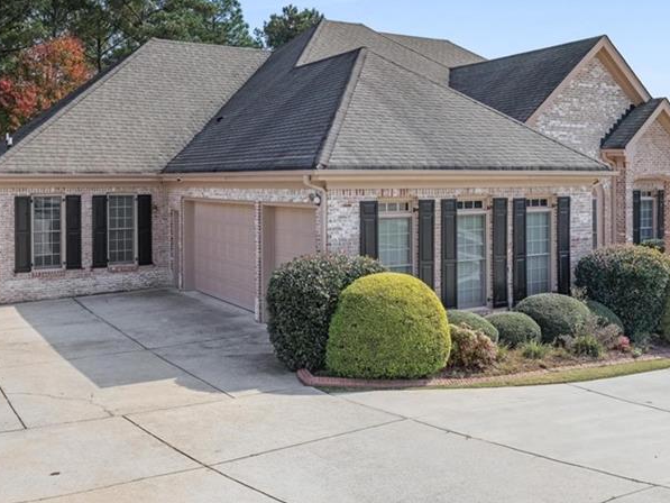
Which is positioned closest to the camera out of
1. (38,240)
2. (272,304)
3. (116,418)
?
(116,418)

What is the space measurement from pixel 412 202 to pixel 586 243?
4904 millimetres

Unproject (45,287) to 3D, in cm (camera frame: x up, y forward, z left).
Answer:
(-88, 1976, 710)

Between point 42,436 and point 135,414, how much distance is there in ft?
3.94

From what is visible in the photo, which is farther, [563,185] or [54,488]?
[563,185]

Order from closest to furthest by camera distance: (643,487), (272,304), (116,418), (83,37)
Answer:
1. (643,487)
2. (116,418)
3. (272,304)
4. (83,37)

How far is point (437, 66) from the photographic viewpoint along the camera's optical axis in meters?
26.0

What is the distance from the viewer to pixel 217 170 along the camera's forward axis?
58.3 ft

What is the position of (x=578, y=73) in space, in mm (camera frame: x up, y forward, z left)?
(4904, 20951, -6718)

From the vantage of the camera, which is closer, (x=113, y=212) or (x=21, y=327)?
(x=21, y=327)

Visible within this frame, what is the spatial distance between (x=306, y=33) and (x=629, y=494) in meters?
20.0

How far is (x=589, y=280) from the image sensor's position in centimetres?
1607

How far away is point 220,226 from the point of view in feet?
62.3

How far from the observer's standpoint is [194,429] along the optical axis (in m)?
9.70

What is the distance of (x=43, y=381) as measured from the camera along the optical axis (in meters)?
12.1

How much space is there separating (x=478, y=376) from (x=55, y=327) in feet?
29.2

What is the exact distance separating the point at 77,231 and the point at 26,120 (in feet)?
56.3

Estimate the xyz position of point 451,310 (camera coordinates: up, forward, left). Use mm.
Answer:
(-1118, 14849, -2234)

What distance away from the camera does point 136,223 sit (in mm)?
21040

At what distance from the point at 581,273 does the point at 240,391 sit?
8.36m

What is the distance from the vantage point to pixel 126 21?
42.3m

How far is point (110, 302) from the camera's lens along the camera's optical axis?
63.0 feet

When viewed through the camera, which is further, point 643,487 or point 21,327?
point 21,327
